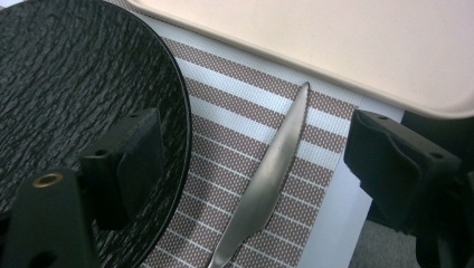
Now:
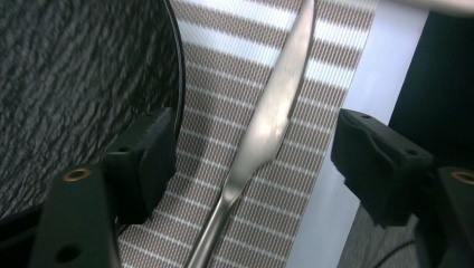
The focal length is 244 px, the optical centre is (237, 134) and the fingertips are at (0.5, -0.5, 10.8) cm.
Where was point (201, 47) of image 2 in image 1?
[208, 120]
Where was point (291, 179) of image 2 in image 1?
[278, 249]
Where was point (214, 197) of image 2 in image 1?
[205, 259]
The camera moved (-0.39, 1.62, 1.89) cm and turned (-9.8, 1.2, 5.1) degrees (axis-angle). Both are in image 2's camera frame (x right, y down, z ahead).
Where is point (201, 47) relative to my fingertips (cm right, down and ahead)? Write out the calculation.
Same point in image 1: (208, 120)
Lens distortion: small
Corrected for the turn = (208, 120) rotated by (9.8, -1.2, -5.1) degrees = (199, 80)
Parallax in y = 80 − 47 = 33 px
Pixels from centre = 80 − 134 = -54 px
Depth = (focal length × move down − pixels from centre × move ahead) / parallax = (244 × 1.62 − (-54) × 1.89) / 33 = (395.28 − (-102.06)) / 33 = 497.34 / 33 = 15.1 cm
Right of the camera = (x − centre x) × depth / focal length = (201 − 237) × 15.1 / 244 = -2.2 cm
Down from the camera = (y − centre y) × depth / focal length = (47 − 134) × 15.1 / 244 = -5.4 cm
Offset = (right, down, depth) − fingertips = (-2.2, -5.4, 15.1) − (0.5, -0.5, 10.8) = (-2.7, -4.9, 4.3) cm
Between the fingers? no
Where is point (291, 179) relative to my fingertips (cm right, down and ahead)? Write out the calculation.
Same point in image 1: (278, 249)
Lens distortion: small
Corrected for the turn = (278, 249) rotated by (9.8, -1.2, -5.1) degrees = (278, 198)
Parallax in y = 198 − 179 = 19 px
Pixels from centre = 198 − 134 = 64 px
Depth = (focal length × move down − pixels from centre × move ahead) / parallax = (244 × 1.62 − 64 × 1.89) / 19 = (395.28 − 120.96) / 19 = 274.32 / 19 = 14.4 cm
Right of the camera = (x − centre x) × depth / focal length = (291 − 237) × 14.4 / 244 = 3.2 cm
Down from the camera = (y − centre y) × depth / focal length = (179 − 134) × 14.4 / 244 = 2.7 cm
Offset = (right, down, depth) − fingertips = (3.2, 2.7, 14.4) − (0.5, -0.5, 10.8) = (2.7, 3.2, 3.6) cm
Between the fingers? no
